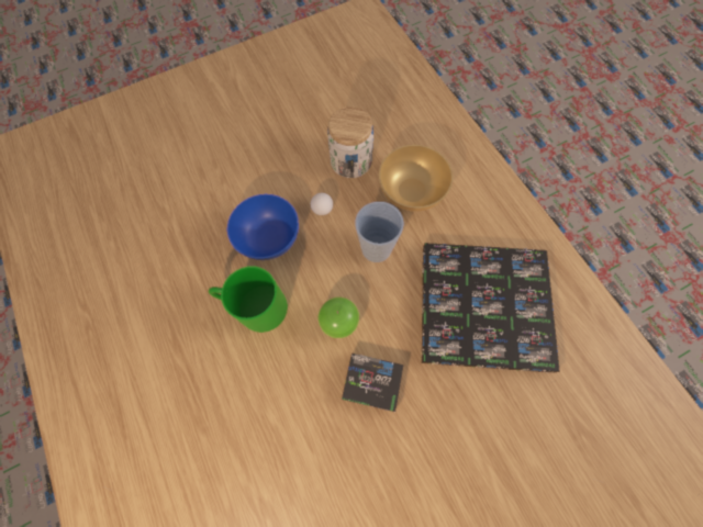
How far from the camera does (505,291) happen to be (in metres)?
0.70

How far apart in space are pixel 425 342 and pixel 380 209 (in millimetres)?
238

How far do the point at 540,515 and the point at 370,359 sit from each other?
0.34 m

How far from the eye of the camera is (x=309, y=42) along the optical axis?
0.95m

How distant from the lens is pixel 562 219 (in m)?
1.57

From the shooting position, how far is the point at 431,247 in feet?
2.40

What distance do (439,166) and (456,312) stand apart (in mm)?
288

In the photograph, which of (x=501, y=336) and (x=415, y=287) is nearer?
(x=501, y=336)

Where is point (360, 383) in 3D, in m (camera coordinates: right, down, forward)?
(0.015, 0.195, 0.644)

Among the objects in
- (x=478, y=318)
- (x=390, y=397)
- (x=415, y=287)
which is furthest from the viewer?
(x=415, y=287)

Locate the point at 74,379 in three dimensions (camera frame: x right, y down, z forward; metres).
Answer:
(-0.475, 0.199, 0.682)

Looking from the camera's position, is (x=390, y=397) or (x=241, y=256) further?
(x=241, y=256)

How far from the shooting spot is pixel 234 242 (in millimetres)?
723

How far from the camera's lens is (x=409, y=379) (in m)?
0.67

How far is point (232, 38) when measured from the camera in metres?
1.95

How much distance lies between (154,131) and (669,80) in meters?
2.17

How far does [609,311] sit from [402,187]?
1.435ft

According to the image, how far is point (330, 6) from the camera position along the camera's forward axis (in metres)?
2.02

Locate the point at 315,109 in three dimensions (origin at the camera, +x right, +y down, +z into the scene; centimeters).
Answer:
(-7.9, -34.0, 87.6)

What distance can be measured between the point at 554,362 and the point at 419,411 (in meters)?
0.24

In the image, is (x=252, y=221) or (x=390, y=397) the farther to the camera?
(x=252, y=221)

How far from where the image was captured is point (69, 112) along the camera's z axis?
88.5 centimetres

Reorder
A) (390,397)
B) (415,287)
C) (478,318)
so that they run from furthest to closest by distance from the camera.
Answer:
(415,287), (478,318), (390,397)
